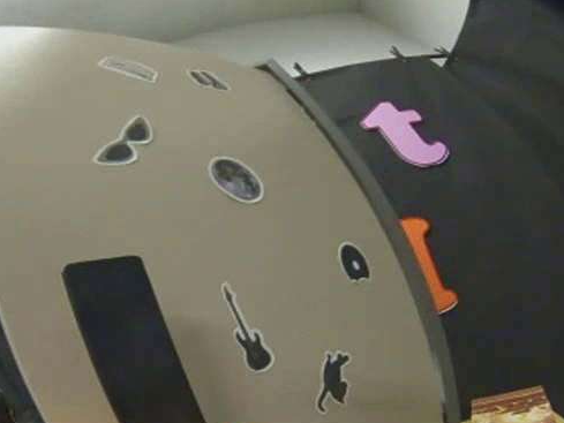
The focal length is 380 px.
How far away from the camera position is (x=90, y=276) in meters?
0.105

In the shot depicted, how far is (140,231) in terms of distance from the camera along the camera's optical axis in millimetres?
147

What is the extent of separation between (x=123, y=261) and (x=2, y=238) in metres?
0.051

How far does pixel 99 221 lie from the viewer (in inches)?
5.40

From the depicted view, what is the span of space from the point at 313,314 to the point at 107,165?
0.135 m

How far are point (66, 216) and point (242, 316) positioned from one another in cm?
9.2

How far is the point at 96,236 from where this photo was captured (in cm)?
13.2

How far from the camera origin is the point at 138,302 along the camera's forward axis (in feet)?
0.361

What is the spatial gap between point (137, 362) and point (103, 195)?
0.276 ft

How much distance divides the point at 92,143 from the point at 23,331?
0.104 m

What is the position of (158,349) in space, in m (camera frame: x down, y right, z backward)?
(0.051, -0.039, -0.106)

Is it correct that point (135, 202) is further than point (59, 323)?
Yes

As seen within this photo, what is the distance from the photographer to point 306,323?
7.24 inches

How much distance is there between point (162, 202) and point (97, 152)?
0.042 metres

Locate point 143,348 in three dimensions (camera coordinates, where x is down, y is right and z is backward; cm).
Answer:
(4.9, -4.4, -10.3)

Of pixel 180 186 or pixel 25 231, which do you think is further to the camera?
pixel 180 186

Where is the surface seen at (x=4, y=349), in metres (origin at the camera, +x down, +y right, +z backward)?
(0.462, -0.861, -0.827)

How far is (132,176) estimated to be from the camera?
0.159 m

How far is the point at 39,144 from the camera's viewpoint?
0.453ft

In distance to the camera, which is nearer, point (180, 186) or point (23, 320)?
point (23, 320)

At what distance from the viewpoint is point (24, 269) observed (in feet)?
0.353
